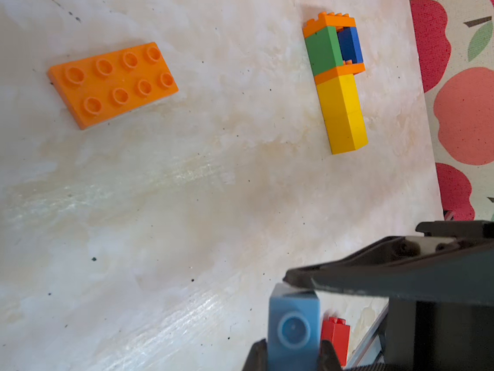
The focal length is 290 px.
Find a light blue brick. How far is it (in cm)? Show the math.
Pixel: (294, 366)
Endpoints: (268, 354), (318, 356)
Span in pixels = √((318 − 268)² + (356 − 354)²) = 50 px
Real span ≈ 1.4 cm
Depth = focal length × real span ÷ span in pixels = 290 × 1.4 ÷ 50 = 8.1 cm
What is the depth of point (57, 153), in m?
0.159
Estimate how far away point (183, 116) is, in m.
0.213
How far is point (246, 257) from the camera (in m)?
0.246
